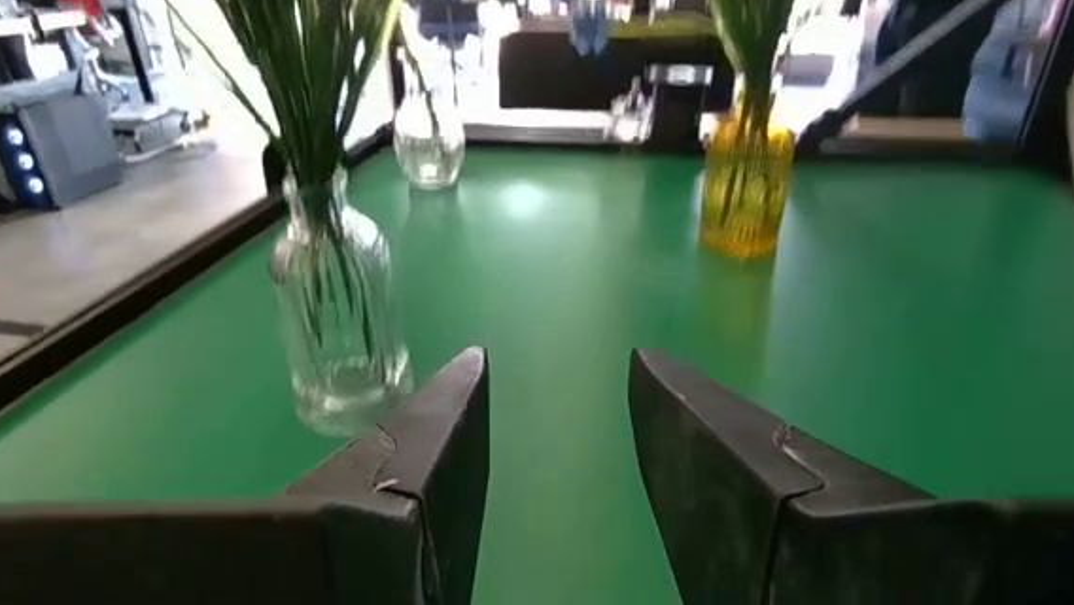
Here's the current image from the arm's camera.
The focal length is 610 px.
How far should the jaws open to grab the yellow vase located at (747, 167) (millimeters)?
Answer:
61 millimeters.
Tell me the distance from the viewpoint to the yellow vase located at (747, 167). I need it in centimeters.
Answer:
45.4 centimeters.
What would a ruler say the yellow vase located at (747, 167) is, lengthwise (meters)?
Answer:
0.093 meters.
